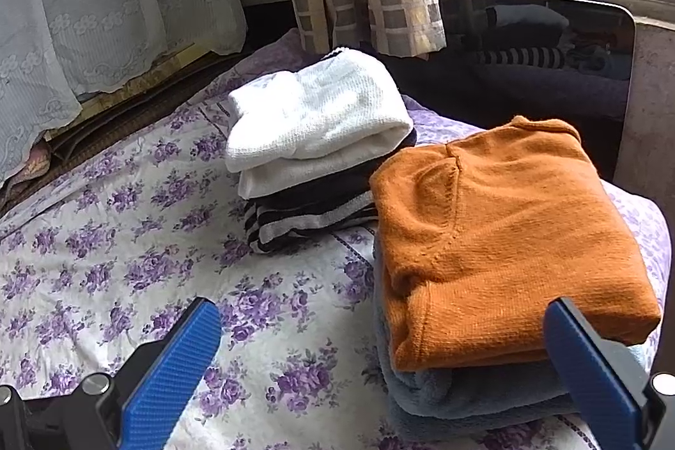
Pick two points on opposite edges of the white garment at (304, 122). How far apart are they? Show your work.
Real span ≈ 16.4 cm
Edges: (226, 150), (397, 90)
Span in the image = √((397 − 226)² + (150 − 90)²) = 181 px
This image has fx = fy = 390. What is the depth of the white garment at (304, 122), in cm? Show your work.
Distance = focal length × real span / span in the image = 390 × 16.4 / 181 = 35.3 cm
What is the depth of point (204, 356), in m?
0.096
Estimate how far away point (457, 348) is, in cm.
16.4
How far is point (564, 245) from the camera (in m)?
0.199
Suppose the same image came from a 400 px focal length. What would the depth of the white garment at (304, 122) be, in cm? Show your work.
Distance = focal length × real span / span in the image = 400 × 16.4 / 181 = 36.2 cm
